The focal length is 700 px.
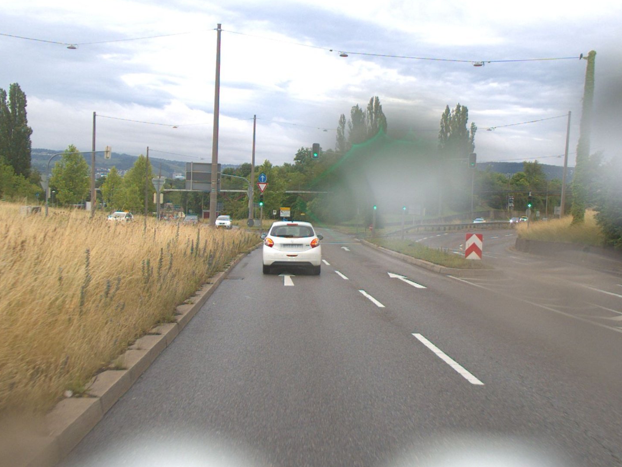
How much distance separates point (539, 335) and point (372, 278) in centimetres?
899

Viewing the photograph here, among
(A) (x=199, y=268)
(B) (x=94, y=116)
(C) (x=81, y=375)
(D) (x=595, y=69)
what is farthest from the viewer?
(B) (x=94, y=116)

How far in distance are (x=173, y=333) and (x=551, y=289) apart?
11198 mm

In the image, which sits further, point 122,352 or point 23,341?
point 122,352

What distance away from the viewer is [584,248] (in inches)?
1383

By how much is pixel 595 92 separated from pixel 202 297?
36.3 meters

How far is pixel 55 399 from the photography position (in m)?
5.06

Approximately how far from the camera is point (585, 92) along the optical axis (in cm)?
4188

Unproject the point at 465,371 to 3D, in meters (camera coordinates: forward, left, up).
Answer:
(7.26, -1.60, -1.36)

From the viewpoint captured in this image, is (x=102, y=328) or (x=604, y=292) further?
(x=604, y=292)

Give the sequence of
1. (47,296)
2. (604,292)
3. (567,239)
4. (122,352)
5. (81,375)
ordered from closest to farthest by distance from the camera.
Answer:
(81,375), (122,352), (47,296), (604,292), (567,239)

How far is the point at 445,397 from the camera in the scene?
242 inches

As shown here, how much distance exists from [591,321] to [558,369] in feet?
14.0

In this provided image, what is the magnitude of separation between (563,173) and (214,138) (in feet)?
125

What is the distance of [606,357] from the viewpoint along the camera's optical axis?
26.7 feet

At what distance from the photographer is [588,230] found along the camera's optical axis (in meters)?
36.4

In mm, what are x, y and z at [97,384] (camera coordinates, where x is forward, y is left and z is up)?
(5760, 1748, -1172)

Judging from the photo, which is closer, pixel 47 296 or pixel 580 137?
pixel 47 296

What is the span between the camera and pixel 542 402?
20.2ft

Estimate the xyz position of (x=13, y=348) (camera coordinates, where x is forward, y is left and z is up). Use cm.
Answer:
(515, 217, -80)

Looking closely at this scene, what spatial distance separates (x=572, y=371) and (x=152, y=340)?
4.61 metres

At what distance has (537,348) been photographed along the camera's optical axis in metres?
8.57

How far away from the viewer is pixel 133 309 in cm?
850
